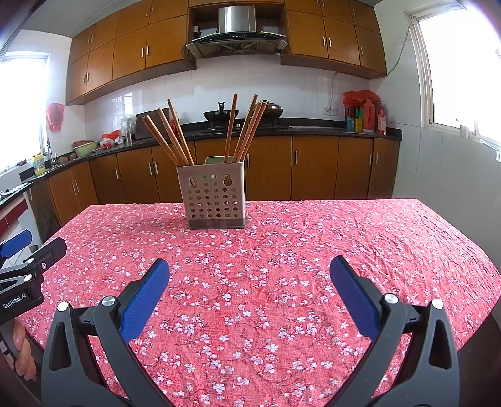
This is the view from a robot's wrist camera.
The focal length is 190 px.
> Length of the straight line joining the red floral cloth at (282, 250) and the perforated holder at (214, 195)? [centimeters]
17.0
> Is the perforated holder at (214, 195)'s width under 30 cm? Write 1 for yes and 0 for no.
1
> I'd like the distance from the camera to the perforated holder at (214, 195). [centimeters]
38.5
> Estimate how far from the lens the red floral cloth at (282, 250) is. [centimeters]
34.2
